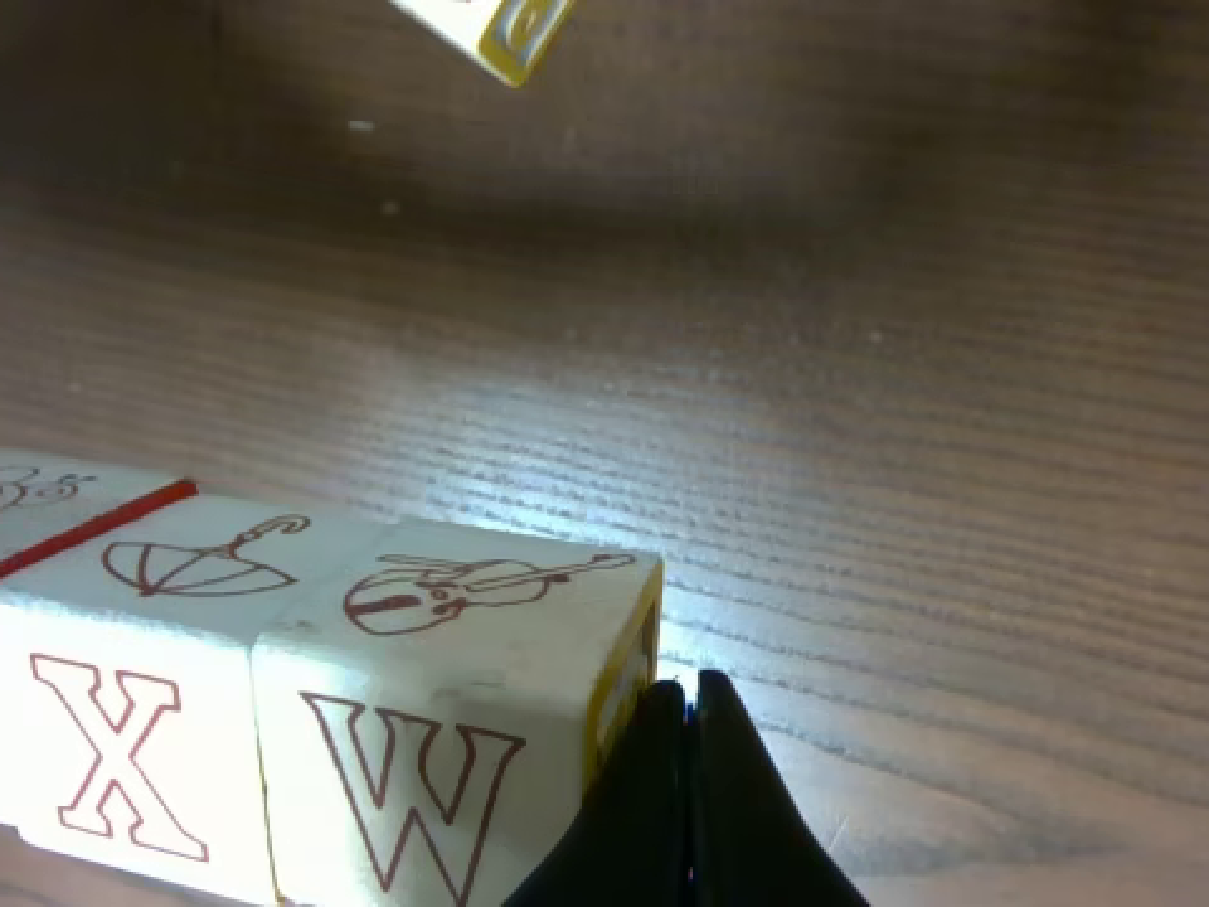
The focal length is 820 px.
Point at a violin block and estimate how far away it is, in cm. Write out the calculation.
Position in the image: (452, 678)
Edge pixels: (259, 702), (615, 735)
Size in the image = √((615 − 259)² + (735 − 702)²) = 358 px
True size ≈ 3.5 cm
Depth = focal length × true size / size in the image = 820 × 3.5 / 358 = 8.0 cm
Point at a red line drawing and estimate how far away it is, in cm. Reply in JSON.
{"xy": [154, 568], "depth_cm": 9.3}
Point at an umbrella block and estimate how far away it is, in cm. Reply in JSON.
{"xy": [122, 628], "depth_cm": 8.2}
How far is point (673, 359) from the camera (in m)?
0.175
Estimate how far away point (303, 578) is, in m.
0.093
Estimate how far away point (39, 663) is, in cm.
8.6
